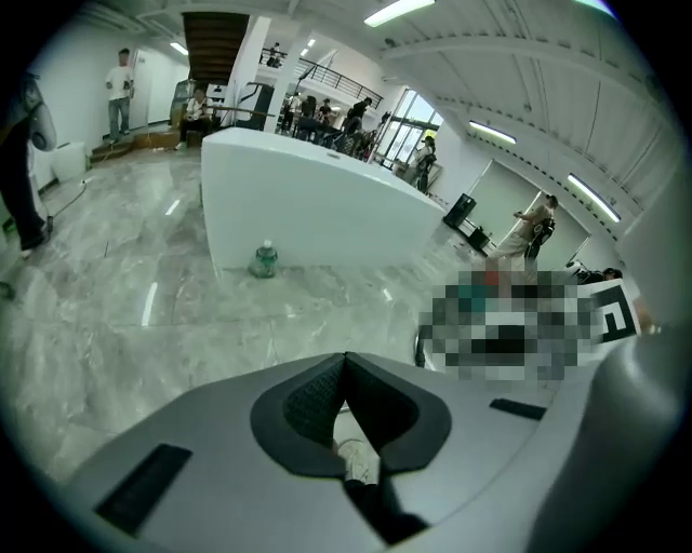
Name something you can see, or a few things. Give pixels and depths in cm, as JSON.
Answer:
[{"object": "green bottle", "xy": [264, 259], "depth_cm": 70.9}, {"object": "long white counter", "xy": [313, 217], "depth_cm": 75.5}]

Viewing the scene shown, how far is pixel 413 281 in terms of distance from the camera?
1.33m

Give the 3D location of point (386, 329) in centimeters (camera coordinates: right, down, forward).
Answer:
(22.9, 31.2, 86.8)

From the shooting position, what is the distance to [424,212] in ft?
3.36

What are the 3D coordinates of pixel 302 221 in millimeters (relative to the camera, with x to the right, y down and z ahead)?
(-205, -249, 749)

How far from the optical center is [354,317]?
0.85 m

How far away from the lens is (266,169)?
0.52 metres

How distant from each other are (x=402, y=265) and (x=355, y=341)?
3.016 feet

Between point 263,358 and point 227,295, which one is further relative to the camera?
point 227,295

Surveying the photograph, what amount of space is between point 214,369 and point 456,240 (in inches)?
174.97

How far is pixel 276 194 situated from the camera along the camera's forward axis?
604 millimetres

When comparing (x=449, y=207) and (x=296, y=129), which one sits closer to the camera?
(x=296, y=129)

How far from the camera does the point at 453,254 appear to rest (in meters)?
2.46

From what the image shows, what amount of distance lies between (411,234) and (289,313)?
988 millimetres

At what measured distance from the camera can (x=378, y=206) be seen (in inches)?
33.75

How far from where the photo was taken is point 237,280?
730 mm

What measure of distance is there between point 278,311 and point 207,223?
50.2cm

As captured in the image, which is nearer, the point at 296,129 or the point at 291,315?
the point at 291,315
